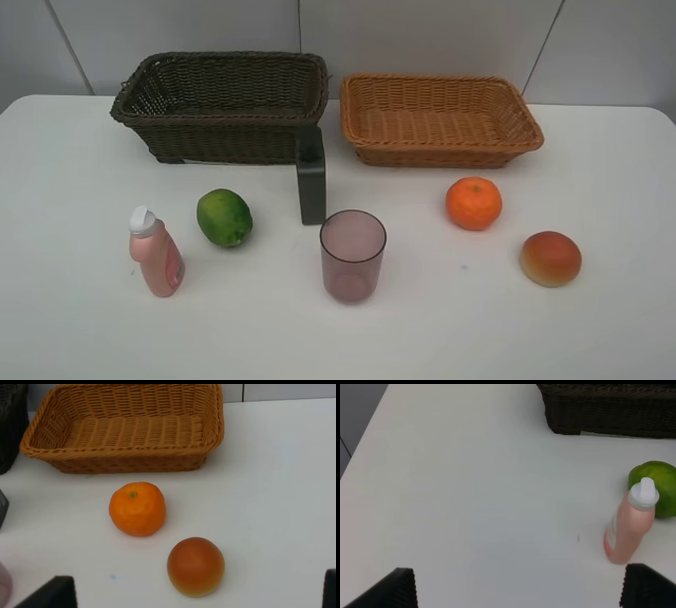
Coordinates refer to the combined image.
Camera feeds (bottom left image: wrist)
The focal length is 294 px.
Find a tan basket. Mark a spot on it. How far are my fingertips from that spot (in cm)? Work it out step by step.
Where the fingertips would meet: pixel (200, 588), depth ~ 11.6 cm
Tan basket: pixel (126, 424), depth ~ 55.8 cm
Ahead = object depth - fingertip depth = 55.8 - 11.6 = 44.2 cm
Right of the fingertips ~ -12.2 cm
Down from the fingertips ~ -15.9 cm
Straight-line distance = sqrt(ahead**2 + right**2 + down**2) = sqrt(44.2**2 + (-12.2)**2 + (-15.9)**2) = 48.5 cm
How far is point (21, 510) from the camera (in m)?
0.46
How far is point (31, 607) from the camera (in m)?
0.09
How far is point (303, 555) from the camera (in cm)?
36.7
